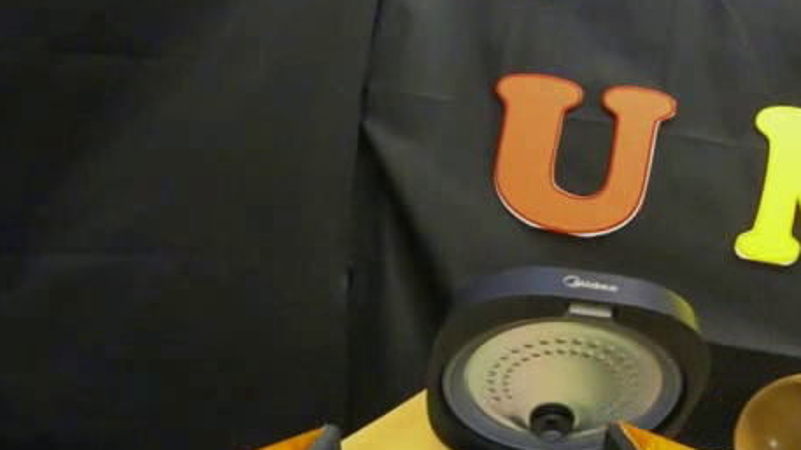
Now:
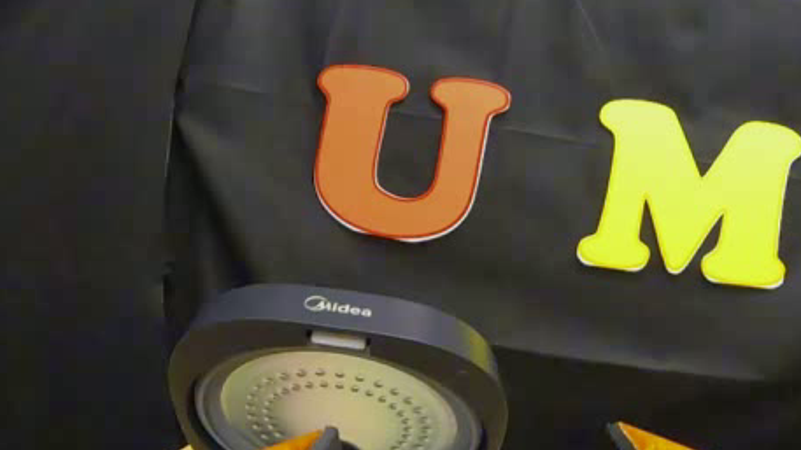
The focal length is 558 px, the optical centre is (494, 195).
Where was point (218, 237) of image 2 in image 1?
[401, 232]
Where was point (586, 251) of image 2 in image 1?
[743, 246]
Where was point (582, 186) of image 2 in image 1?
[740, 186]
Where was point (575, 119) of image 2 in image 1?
[734, 125]
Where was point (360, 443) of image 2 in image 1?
[573, 406]
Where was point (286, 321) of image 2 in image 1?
[548, 295]
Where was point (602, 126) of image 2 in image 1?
[758, 131]
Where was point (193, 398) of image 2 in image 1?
[445, 368]
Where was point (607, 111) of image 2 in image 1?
[762, 117]
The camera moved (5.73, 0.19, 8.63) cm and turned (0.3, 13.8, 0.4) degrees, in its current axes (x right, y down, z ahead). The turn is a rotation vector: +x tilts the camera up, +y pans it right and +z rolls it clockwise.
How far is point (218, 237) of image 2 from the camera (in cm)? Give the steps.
Same point in image 1: (401, 232)
Lens distortion: too large to triangulate
Depth by eye ~ 86.4 cm
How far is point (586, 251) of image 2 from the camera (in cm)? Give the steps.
Same point in image 1: (743, 246)
Lens distortion: too large to triangulate
Depth by eye ~ 82.5 cm
